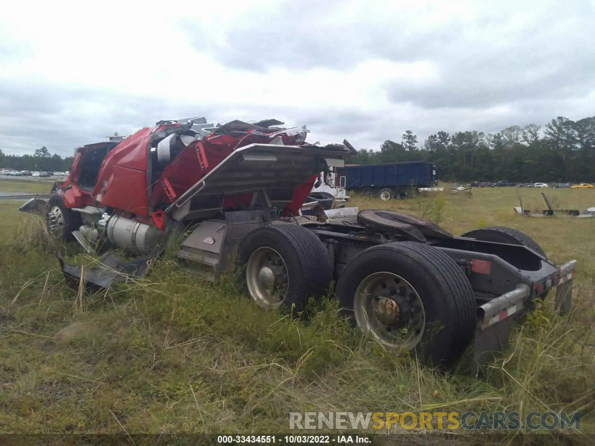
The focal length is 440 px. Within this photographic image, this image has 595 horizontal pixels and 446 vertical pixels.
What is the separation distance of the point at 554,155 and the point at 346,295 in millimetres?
77526

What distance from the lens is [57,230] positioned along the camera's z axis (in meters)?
7.71

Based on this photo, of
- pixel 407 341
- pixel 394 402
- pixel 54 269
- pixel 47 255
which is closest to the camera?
pixel 394 402

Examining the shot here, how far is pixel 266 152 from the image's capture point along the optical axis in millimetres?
5137

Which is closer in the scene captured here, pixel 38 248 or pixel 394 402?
pixel 394 402

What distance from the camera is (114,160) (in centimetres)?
646

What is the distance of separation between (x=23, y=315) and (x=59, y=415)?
222cm

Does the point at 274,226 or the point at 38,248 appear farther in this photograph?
the point at 38,248

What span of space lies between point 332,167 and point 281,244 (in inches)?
91.1

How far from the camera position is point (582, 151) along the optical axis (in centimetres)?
6919

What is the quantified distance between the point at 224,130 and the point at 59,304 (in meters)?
2.77

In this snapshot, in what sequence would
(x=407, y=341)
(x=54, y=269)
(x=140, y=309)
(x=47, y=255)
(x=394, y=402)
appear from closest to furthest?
1. (x=394, y=402)
2. (x=407, y=341)
3. (x=140, y=309)
4. (x=54, y=269)
5. (x=47, y=255)

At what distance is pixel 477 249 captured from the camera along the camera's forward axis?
4695 millimetres

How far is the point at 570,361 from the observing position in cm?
303

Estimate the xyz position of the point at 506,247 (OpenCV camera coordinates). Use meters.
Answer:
(2.16, 0.25, 4.54)

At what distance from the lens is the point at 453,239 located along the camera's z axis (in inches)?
187

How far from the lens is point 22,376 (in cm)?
333

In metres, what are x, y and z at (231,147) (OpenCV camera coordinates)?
(-0.85, -0.97, 5.62)

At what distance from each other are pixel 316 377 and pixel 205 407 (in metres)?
0.84

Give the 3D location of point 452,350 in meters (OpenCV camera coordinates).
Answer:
(1.13, 0.93, 3.20)

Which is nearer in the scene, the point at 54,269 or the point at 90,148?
the point at 54,269

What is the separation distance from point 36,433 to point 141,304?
1.93 m

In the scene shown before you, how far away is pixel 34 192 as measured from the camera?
25016 mm
